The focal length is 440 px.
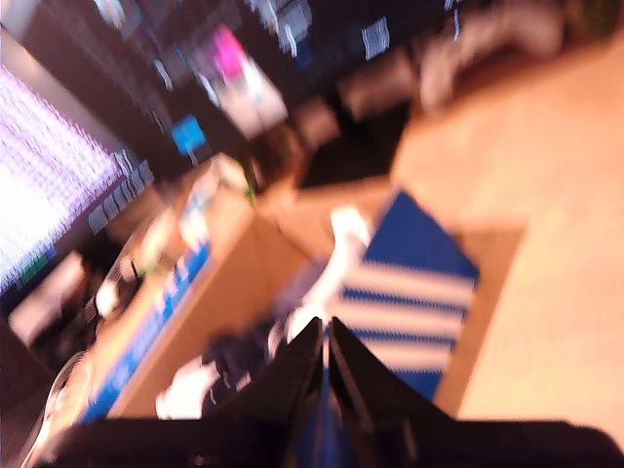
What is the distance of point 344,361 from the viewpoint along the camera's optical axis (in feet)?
0.332

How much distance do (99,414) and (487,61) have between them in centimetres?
53.7

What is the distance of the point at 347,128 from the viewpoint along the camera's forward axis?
635 millimetres

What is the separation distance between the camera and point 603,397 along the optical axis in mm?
230

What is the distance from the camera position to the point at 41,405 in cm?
78.6

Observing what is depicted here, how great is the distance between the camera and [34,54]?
1.919 ft

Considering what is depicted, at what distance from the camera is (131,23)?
0.493m

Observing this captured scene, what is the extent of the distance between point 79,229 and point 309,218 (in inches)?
25.04

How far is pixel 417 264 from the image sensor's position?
298mm

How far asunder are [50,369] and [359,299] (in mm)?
814

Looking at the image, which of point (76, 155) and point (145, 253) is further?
point (145, 253)

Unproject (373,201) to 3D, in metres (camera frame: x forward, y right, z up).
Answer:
(0.300, 0.038, 0.022)

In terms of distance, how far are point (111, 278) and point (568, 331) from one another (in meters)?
0.838

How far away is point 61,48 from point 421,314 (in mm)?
550

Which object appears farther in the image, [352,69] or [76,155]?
[76,155]

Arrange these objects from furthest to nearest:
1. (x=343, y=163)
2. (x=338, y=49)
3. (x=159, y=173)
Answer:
1. (x=159, y=173)
2. (x=343, y=163)
3. (x=338, y=49)

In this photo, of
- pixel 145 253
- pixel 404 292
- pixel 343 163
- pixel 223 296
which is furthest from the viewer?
pixel 145 253

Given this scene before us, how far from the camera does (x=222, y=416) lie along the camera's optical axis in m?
0.077

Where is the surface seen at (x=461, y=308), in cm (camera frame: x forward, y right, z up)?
(32.2, 10.4, -5.4)

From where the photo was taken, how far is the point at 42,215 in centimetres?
81.8

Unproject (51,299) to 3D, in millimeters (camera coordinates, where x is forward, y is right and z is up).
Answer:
(901, -538, -133)

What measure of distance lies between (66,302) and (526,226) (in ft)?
2.950
